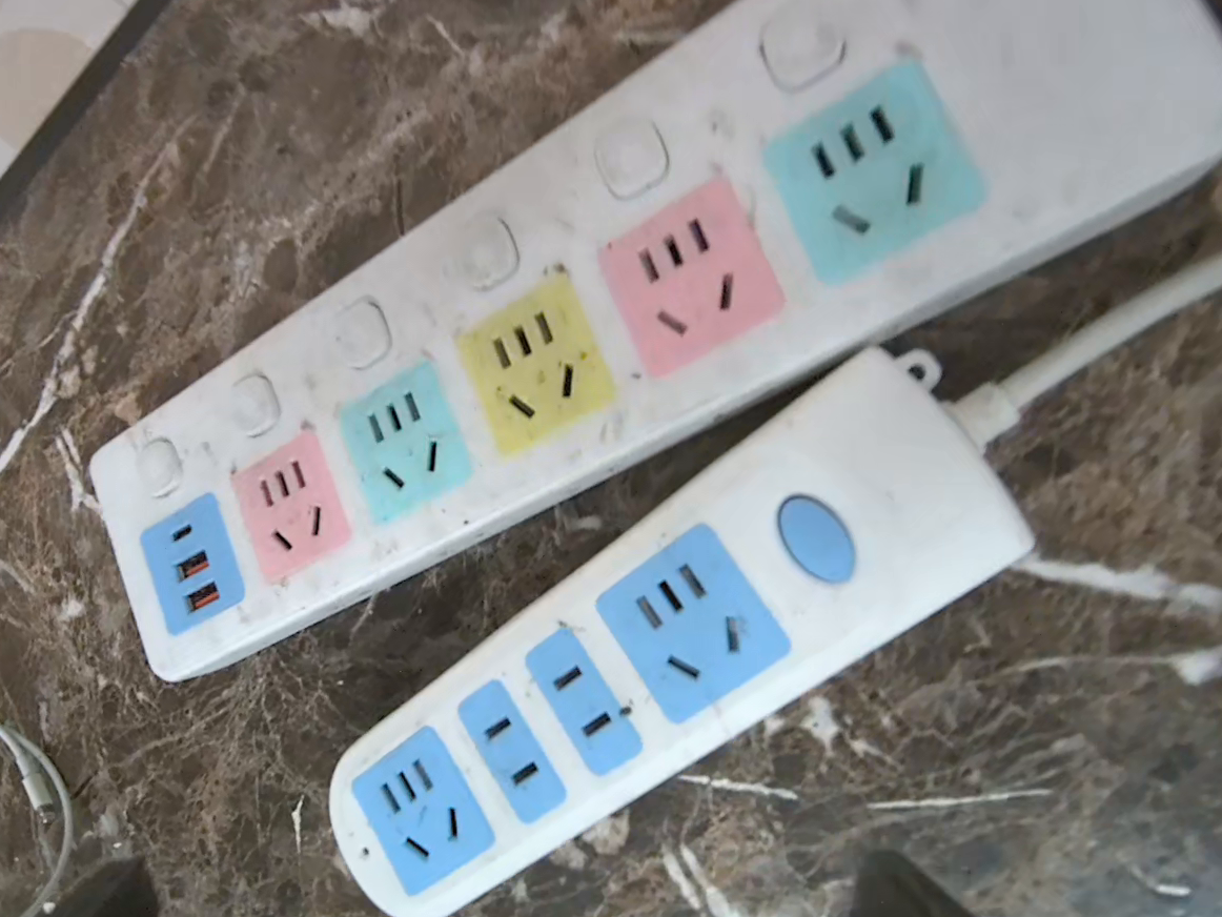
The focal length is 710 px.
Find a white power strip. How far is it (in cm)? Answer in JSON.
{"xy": [980, 81], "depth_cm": 14.8}
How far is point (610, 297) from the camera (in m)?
0.179
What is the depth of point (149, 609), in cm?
23.3
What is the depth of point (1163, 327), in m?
0.159
